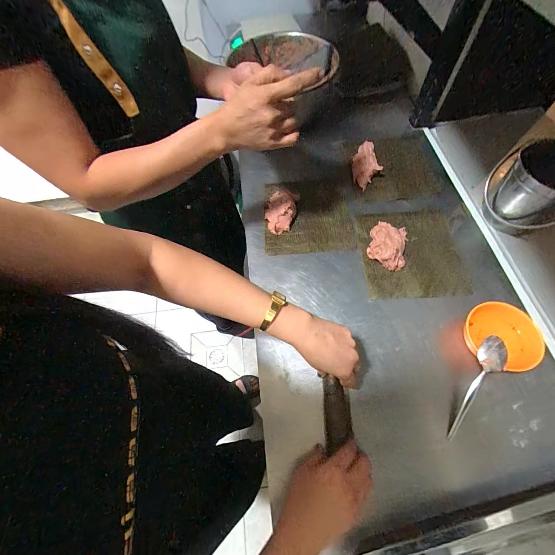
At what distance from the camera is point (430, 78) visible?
1.994ft

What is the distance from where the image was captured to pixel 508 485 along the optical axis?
14.39 inches

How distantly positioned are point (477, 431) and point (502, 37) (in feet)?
2.459

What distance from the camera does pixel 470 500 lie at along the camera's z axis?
363mm

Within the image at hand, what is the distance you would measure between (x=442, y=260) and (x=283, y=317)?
38.1 cm

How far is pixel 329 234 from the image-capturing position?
0.545m

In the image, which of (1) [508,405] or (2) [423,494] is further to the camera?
(1) [508,405]

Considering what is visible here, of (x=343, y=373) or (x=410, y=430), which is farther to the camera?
(x=410, y=430)

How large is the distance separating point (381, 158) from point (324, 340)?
466 millimetres

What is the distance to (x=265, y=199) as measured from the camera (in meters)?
0.613

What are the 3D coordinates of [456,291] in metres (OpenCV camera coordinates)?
(0.328, 0.025, 0.496)

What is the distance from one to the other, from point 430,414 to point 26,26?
82.1 centimetres

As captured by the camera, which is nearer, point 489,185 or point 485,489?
point 485,489

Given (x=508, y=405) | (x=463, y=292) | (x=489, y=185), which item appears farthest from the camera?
(x=489, y=185)

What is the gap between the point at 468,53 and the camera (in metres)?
0.565

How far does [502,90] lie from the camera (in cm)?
63.3

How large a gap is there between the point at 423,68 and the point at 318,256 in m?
0.487

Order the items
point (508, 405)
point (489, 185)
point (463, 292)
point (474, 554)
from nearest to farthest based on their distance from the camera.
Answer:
point (474, 554) < point (508, 405) < point (463, 292) < point (489, 185)

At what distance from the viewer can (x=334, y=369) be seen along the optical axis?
35.7 cm

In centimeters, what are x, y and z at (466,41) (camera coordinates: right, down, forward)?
(38.2, -47.6, 54.5)

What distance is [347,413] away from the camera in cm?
40.9

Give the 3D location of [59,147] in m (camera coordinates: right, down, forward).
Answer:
(-0.279, -0.166, 0.346)

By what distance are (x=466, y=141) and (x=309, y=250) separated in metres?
0.570
